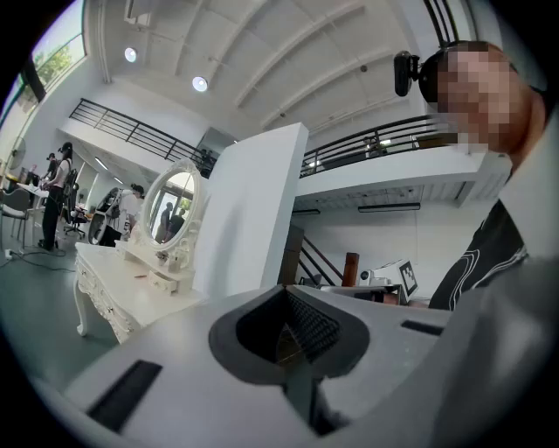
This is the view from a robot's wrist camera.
What's the as-the-crow-flies distance from pixel (209, 292) to pixel (285, 111)?
1) 578 centimeters
2) 149 centimeters
3) 368 centimeters
4) 234 centimeters
Answer: 1) 578 centimeters
What's the as-the-crow-flies distance from pixel (223, 137) to pixel (269, 175)?
1) 865 centimeters
2) 512 centimeters
Answer: 2) 512 centimeters
What's the as-the-crow-flies distance from pixel (363, 110) to pixel (355, 258)?
1) 241 centimeters
2) 452 centimeters
Answer: 2) 452 centimeters
